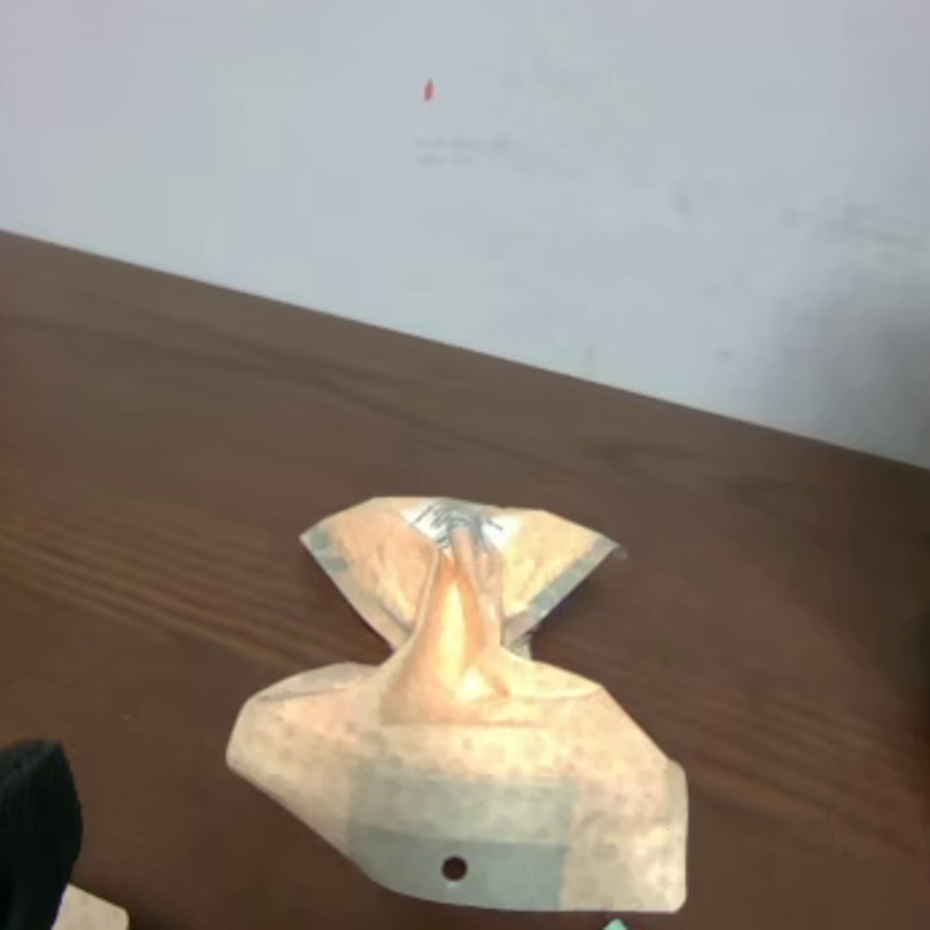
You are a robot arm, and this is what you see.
The left/right displacement of the tan twisted packet @ (458, 756) relative to the tool tip is 0.9 cm to the left.
The axial distance from the jaws to the tan twisted packet @ (458, 756) is 12.9 cm.
